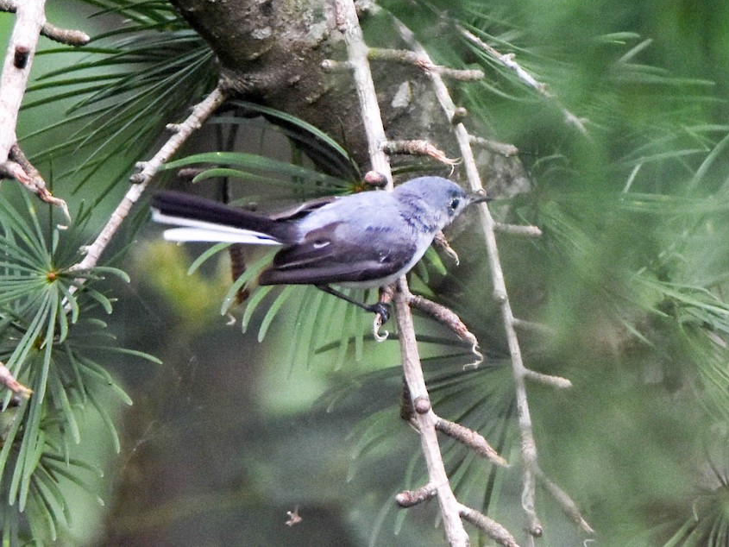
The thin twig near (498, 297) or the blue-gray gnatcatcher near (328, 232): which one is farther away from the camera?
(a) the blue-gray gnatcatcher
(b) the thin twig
(a) the blue-gray gnatcatcher
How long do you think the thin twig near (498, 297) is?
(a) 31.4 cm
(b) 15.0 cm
(b) 15.0 cm
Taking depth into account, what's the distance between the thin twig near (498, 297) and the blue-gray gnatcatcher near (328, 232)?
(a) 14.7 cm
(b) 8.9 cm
(b) 8.9 cm
